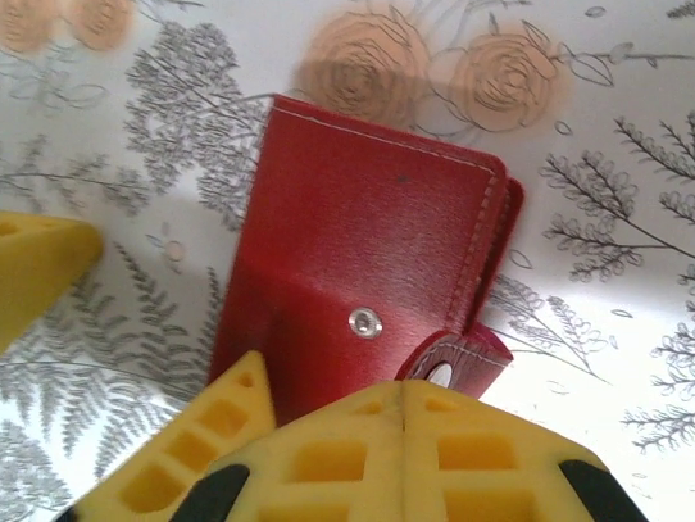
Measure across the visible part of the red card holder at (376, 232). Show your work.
Physical size: about 7.3 cm
Opposite edges: (237, 249), (479, 307)
Apparent size = sqrt((479 - 237)^2 + (307 - 249)^2) = 249 px
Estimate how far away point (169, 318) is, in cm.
18.1
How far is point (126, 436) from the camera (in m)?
0.19
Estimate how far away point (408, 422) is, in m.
0.07
